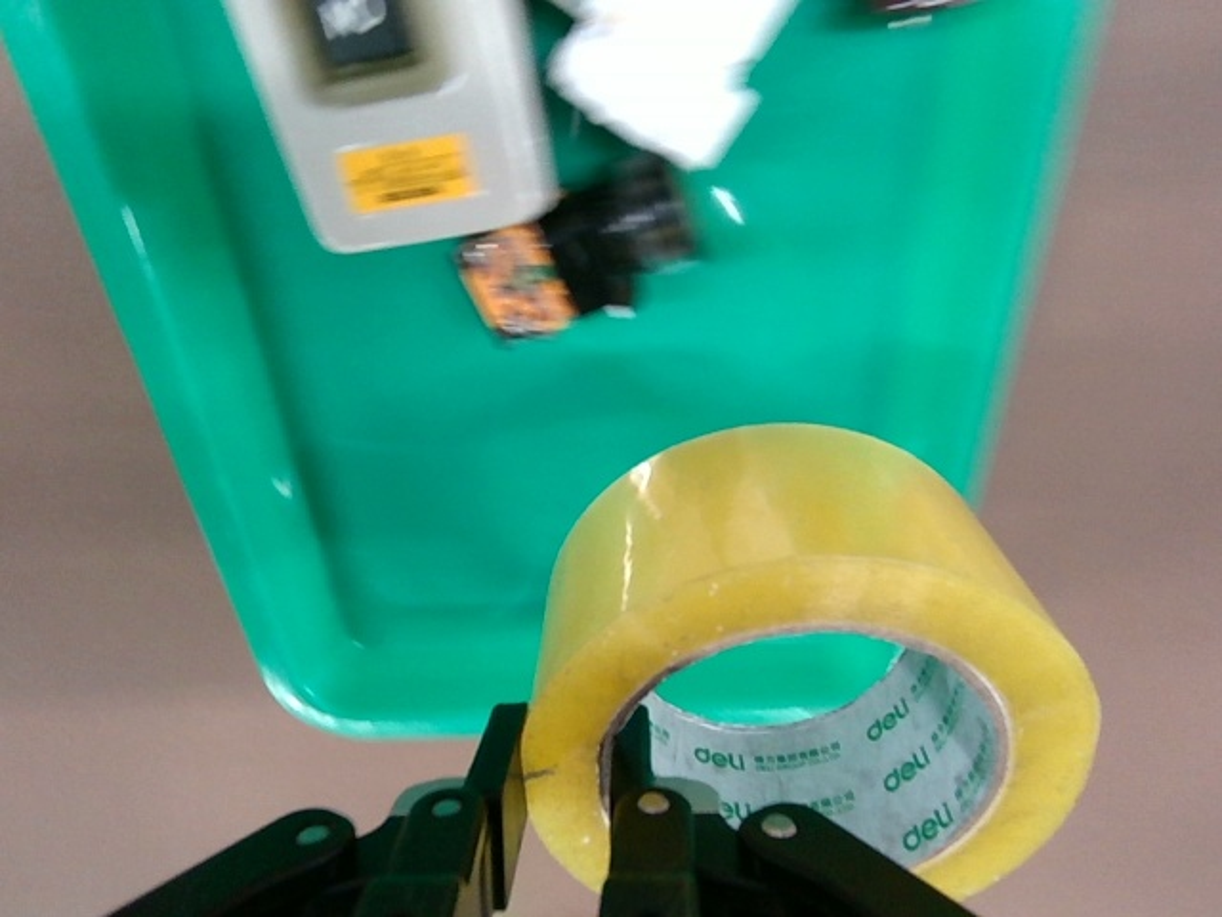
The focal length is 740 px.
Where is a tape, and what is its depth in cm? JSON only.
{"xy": [757, 533], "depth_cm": 11.8}
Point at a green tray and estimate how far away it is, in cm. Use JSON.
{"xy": [392, 467], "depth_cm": 27.3}
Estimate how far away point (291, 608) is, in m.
0.285
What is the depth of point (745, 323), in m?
0.244
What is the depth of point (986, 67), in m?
0.196
